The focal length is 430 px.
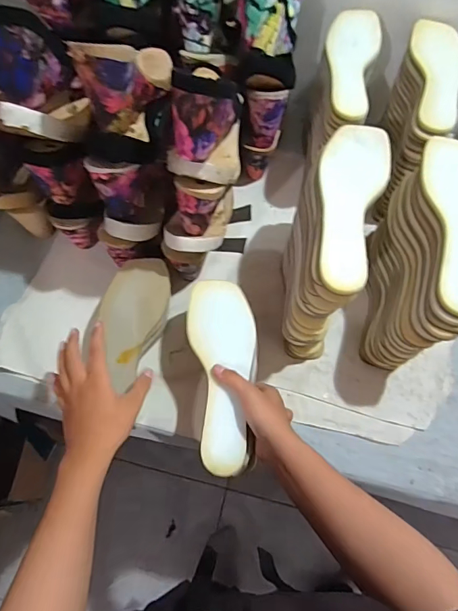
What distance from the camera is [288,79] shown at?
640 mm

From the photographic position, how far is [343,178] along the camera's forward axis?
50.6cm

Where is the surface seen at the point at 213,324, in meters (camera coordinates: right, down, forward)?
(-0.019, 0.024, 0.536)

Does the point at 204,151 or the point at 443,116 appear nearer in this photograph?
the point at 204,151

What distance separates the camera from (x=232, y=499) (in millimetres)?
1207

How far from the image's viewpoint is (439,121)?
574mm

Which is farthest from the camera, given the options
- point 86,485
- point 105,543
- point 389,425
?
point 105,543

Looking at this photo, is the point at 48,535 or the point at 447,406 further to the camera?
the point at 447,406

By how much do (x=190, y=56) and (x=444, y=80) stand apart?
1.194 ft

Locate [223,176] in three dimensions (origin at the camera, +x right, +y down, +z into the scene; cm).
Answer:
(-0.6, -14.9, 49.3)

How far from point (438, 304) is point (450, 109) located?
0.306 meters

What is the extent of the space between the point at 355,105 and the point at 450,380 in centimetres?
41.2

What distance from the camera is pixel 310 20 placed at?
71.1 cm

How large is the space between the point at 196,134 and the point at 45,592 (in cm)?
43.1

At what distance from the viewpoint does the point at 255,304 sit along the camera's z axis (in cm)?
65.5

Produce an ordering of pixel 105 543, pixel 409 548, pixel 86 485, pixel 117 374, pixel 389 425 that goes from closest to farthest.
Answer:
pixel 409 548, pixel 86 485, pixel 117 374, pixel 389 425, pixel 105 543

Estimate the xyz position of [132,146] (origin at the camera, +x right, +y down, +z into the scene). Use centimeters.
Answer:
(-11.2, -18.4, 49.3)

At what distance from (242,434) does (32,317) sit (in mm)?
364

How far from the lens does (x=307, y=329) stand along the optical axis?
532 mm

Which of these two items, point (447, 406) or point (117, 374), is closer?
point (117, 374)

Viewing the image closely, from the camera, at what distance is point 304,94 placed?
79.3 centimetres

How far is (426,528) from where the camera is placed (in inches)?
48.96

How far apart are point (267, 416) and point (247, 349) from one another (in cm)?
9.3
